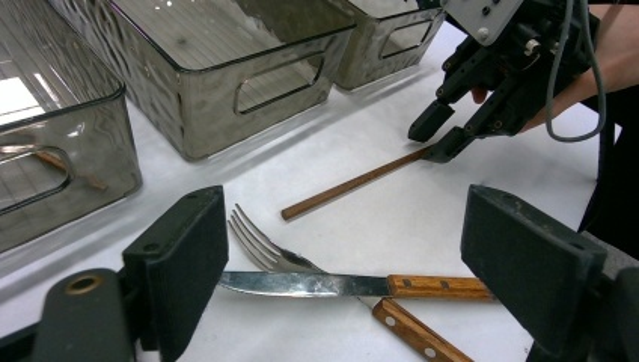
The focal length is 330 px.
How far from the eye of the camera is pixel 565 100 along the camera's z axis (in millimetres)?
230

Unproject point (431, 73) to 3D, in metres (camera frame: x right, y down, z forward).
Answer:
(0.141, -0.133, 0.401)

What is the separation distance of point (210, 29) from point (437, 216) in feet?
0.927

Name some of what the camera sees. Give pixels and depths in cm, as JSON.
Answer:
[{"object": "chopstick", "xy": [354, 183], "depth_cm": 25.2}, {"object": "wooden-handled knife", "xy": [317, 285], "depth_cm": 18.0}, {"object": "wooden-handled fork", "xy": [259, 240], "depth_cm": 19.3}]

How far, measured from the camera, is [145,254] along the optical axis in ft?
0.207

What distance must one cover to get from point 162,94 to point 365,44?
17.6 centimetres

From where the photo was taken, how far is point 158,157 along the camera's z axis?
8.76 inches

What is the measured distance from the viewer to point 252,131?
250 mm

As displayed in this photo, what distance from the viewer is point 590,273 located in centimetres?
6.2

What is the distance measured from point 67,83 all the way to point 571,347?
30.4cm

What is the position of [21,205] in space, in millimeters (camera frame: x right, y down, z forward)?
(-137, 12, 150)

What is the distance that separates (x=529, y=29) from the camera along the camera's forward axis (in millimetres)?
194

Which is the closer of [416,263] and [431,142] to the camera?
[416,263]

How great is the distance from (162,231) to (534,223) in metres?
0.083

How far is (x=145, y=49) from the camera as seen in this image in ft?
0.605

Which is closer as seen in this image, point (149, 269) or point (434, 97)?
point (149, 269)

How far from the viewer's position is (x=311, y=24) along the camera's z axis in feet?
0.970

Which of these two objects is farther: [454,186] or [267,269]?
[454,186]
